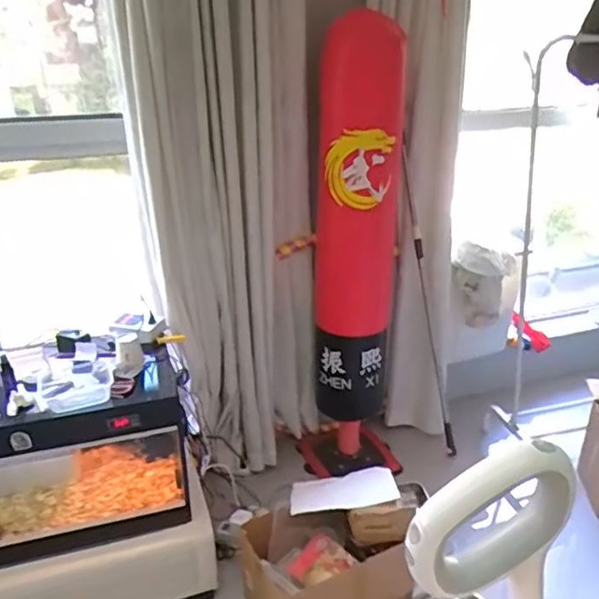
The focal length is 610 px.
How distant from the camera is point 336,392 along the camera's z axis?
77.09 inches

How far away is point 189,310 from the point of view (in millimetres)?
1836

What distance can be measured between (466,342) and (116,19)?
5.083ft

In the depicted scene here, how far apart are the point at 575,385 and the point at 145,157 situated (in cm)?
191.2

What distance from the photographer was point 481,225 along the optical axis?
2.049m

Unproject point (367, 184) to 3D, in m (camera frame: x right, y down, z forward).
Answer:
(0.188, -0.318, 1.692)

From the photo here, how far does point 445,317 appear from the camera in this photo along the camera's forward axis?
2.134 m

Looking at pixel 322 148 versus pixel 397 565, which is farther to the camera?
pixel 322 148

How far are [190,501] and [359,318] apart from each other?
0.865 m

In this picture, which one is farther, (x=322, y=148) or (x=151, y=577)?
(x=322, y=148)

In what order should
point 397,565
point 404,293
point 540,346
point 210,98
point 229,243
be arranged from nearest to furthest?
point 397,565 → point 210,98 → point 229,243 → point 404,293 → point 540,346

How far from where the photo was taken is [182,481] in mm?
1586

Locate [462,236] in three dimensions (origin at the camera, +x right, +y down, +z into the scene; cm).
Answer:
(54.8, -21.2, 203.9)

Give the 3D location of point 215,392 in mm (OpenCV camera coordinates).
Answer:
(-267, 298, 1934)

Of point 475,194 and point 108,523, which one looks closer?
point 108,523

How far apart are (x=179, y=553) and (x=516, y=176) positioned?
1.550 meters

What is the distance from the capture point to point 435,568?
0.489 meters

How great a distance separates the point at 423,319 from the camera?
2149 millimetres

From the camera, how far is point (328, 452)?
217.5 cm

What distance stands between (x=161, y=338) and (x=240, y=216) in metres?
0.460

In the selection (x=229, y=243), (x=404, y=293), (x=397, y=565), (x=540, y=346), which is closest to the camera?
(x=397, y=565)

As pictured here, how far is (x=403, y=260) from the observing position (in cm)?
201.8

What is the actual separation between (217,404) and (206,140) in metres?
0.815
